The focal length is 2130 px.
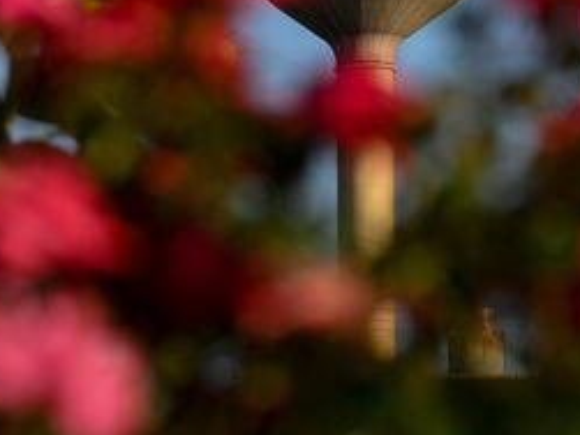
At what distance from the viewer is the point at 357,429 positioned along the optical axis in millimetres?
2186

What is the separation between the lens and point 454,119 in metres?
2.72

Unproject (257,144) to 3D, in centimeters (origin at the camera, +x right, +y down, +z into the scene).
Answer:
(-4, -9, 264)

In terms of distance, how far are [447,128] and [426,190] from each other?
0.57 feet

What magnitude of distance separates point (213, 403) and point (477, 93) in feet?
2.24

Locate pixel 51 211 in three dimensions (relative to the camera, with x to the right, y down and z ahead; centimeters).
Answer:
(-23, -1, 206)

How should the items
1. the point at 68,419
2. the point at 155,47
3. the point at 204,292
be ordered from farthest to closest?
the point at 155,47, the point at 204,292, the point at 68,419

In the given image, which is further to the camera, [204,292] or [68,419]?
[204,292]

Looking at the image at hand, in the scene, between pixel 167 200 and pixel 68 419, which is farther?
pixel 167 200

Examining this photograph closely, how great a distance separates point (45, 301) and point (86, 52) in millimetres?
524

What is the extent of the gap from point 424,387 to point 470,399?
197mm

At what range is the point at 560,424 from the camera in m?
2.04

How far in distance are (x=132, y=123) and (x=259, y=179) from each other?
0.18 m

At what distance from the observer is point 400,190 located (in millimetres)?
2691

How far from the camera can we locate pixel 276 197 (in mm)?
2612

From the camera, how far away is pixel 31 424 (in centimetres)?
189

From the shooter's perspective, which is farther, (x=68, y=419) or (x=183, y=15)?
(x=183, y=15)

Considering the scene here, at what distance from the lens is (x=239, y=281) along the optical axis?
224 cm

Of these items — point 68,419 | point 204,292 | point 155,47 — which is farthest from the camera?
point 155,47

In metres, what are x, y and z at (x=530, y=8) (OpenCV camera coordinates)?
(0.34, -0.29, 2.96)

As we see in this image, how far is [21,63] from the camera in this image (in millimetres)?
2805

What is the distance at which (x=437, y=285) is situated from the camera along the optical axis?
2.47m

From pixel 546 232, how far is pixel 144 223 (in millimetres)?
472
